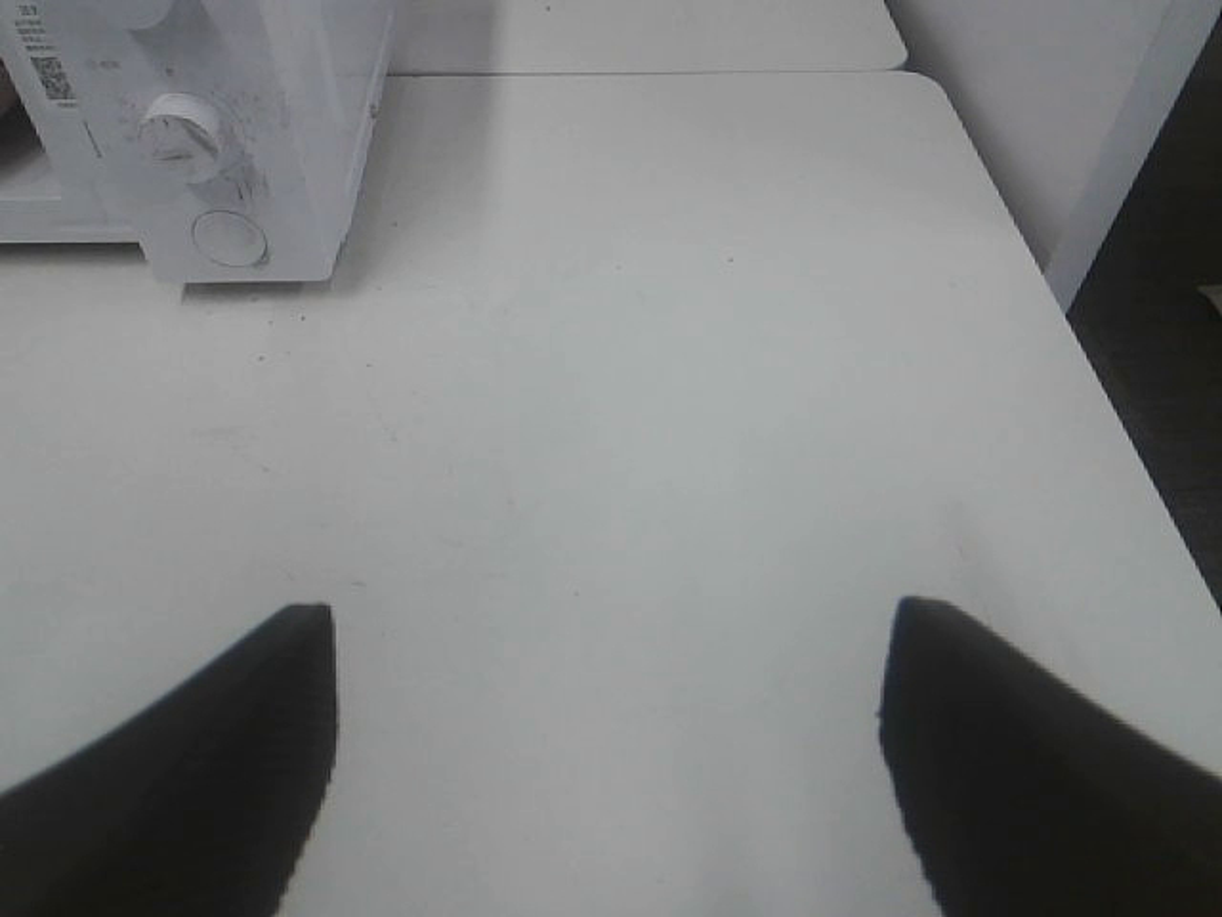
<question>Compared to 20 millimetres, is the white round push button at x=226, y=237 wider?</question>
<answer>Yes</answer>
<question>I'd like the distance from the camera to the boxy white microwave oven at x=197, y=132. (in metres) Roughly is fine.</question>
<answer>About 0.43 metres</answer>
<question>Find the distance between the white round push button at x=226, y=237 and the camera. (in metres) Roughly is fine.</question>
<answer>About 0.49 metres</answer>
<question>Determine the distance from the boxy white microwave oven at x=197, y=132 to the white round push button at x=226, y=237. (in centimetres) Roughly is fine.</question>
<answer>About 7 centimetres</answer>
